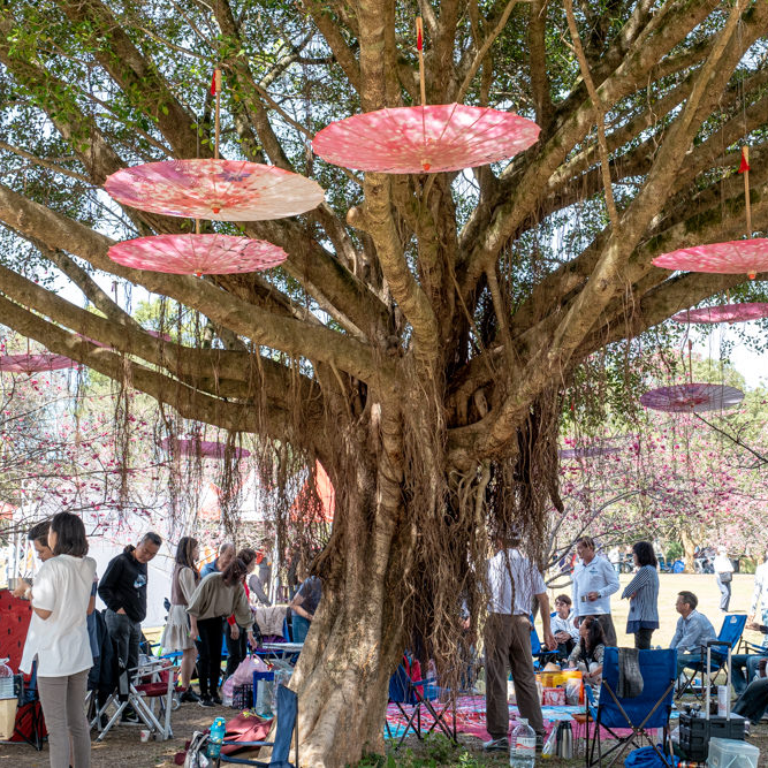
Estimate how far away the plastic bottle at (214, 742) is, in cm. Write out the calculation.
Endpoints: (219, 716), (211, 763)
Actual size ≈ 25.0 cm
Apparent size = √((219 − 211)² + (763 − 716)²) = 48 px
Focal length ≈ 970 px
Distance from the camera = focal length × actual size / apparent size = 970 × 25.0 / 48 = 505.2 cm
